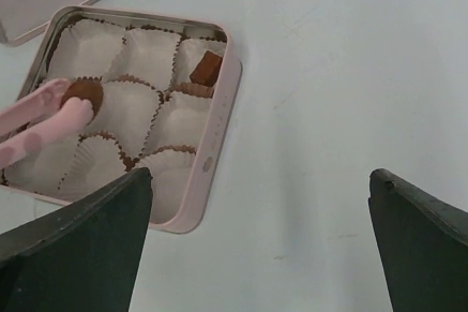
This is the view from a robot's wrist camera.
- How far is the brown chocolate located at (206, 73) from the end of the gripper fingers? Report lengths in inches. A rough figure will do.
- Looks like 10 inches.
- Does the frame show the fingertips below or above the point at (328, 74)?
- The fingertips appear below the point at (328, 74) in the frame.
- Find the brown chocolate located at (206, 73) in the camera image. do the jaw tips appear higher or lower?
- In the camera image, the jaw tips appear lower than the brown chocolate located at (206, 73).
